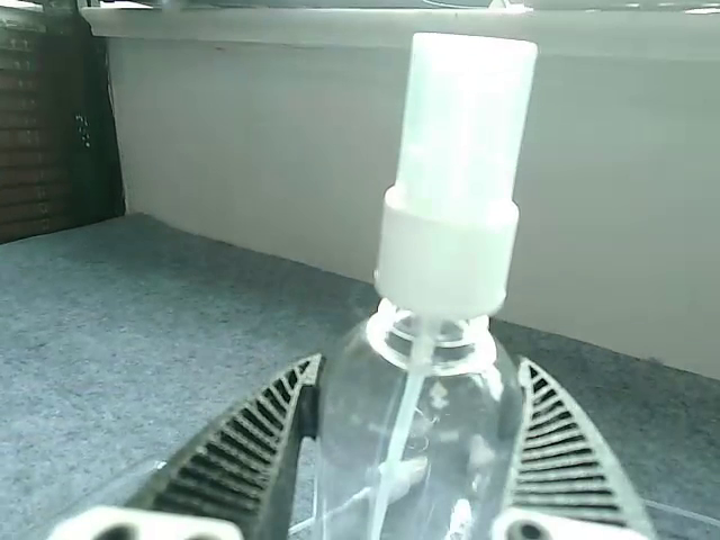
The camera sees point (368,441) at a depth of 0.099 metres.
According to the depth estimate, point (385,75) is 0.477 metres from the camera.
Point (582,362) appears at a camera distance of 0.431 metres.
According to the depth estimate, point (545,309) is 0.475 metres from the camera.
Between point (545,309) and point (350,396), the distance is 0.407 metres.
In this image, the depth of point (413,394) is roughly 0.097 metres.
